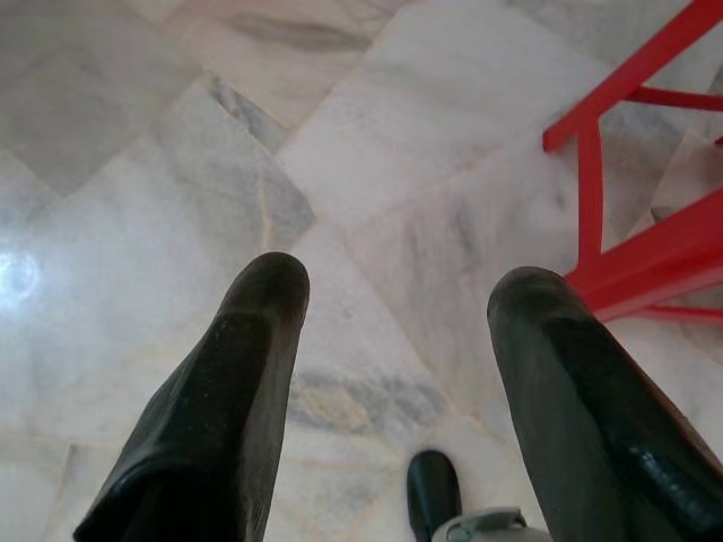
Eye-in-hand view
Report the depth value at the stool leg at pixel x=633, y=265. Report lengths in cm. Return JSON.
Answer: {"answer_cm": 49.2}
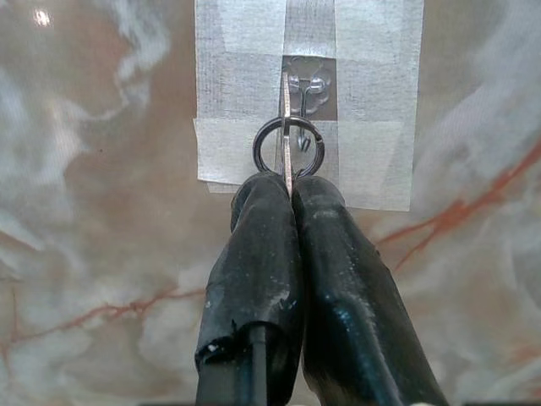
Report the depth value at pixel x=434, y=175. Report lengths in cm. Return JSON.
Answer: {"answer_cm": 16.2}
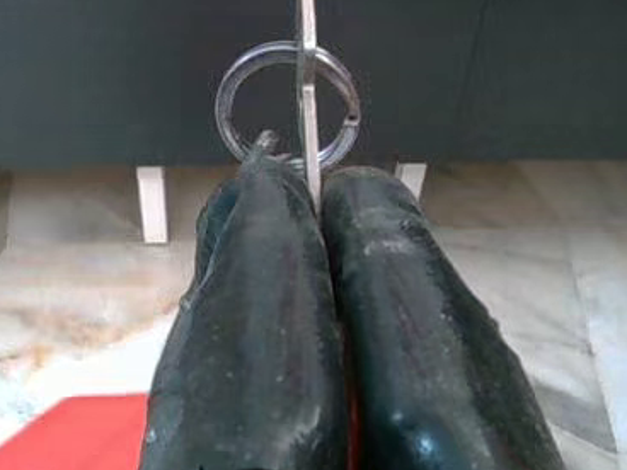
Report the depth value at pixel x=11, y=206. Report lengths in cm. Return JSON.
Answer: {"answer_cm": 115.5}
